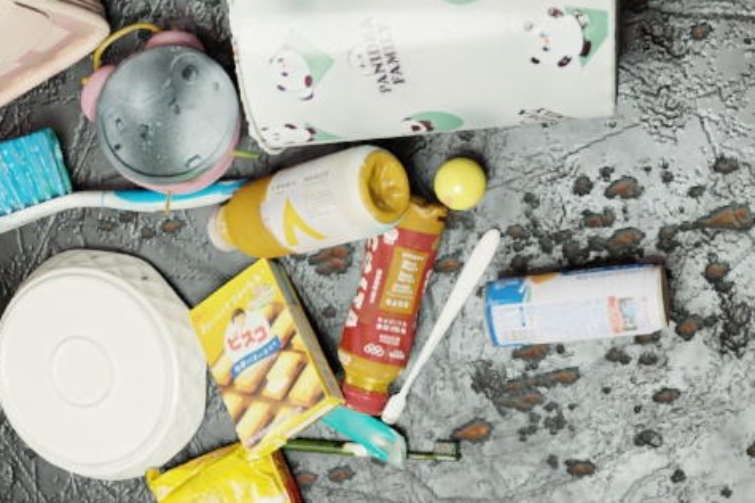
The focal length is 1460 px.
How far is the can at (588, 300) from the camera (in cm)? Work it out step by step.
Endpoints: (485, 314), (665, 297)
Real size ≈ 13.7 cm
Size in the image = √((665 − 485)² + (314 − 297)²) = 181 px
Distance from the camera = focal length × real size ÷ size in the image = 1460 × 13.7 ÷ 181 = 110.5 cm
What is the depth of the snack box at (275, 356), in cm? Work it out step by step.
Endpoints: (229, 281), (298, 433)
Real size ≈ 13.7 cm
Size in the image = √((298 − 229)² + (433 − 281)²) = 167 px
Distance from the camera = focal length × real size ÷ size in the image = 1460 × 13.7 ÷ 167 = 119.8 cm
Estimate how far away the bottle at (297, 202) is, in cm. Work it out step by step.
Endpoints: (210, 240), (407, 177)
Real size ≈ 16.2 cm
Size in the image = √((407 − 210)² + (240 − 177)²) = 207 px
Distance from the camera = focal length × real size ÷ size in the image = 1460 × 16.2 ÷ 207 = 114.3 cm
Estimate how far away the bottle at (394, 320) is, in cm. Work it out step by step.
Endpoints: (415, 198), (358, 410)
Real size ≈ 17.5 cm
Size in the image = √((415 − 358)² + (410 − 198)²) = 220 px
Distance from the camera = focal length × real size ÷ size in the image = 1460 × 17.5 ÷ 220 = 116.1 cm
